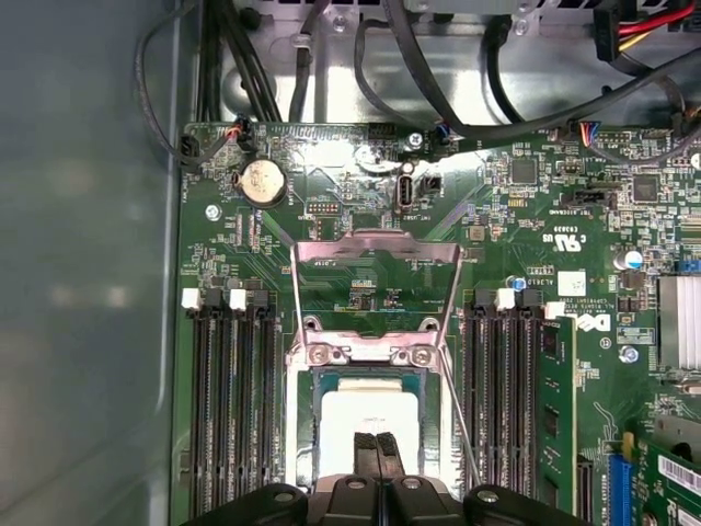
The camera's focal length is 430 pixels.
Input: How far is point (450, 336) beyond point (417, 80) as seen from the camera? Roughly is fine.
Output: ~43 mm
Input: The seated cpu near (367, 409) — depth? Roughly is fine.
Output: ~191 mm
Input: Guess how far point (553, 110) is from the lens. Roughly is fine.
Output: ~220 mm
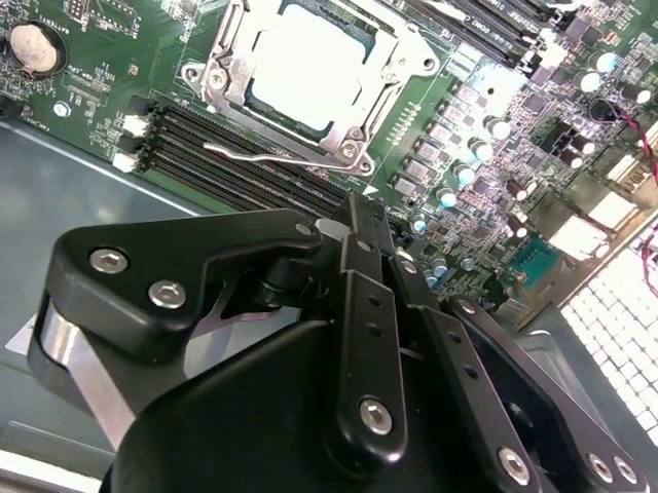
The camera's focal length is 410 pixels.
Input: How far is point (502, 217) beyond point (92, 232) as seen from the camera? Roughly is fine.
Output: ~144 mm
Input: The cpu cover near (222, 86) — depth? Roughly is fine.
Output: ~186 mm
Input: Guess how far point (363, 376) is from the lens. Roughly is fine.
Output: ~70 mm
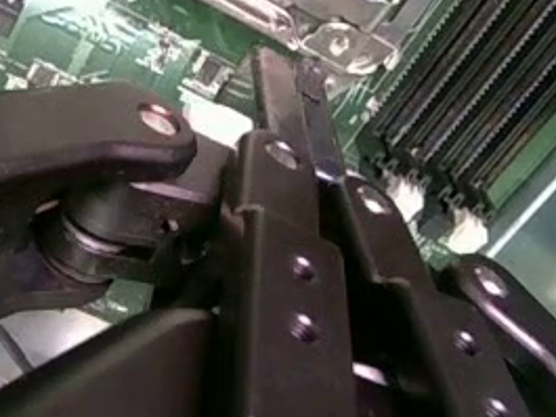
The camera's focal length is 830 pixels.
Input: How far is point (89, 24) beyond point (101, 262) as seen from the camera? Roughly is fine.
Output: ~82 mm
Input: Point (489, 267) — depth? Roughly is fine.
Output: ~129 mm
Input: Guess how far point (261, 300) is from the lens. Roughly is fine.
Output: ~86 mm
